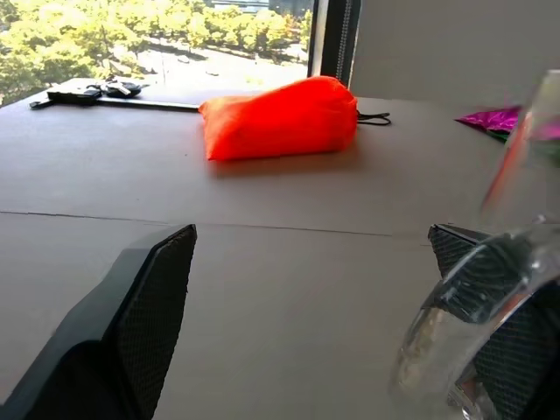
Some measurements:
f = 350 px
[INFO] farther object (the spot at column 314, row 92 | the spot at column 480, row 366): The spot at column 314, row 92.
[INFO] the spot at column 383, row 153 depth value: 39.8 cm.
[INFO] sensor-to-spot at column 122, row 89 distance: 50.3 cm.
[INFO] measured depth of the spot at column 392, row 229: 25.6 cm.
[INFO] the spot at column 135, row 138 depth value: 38.9 cm.
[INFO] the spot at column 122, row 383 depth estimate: 6.1 cm.
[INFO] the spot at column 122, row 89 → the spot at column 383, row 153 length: 38.3 cm.
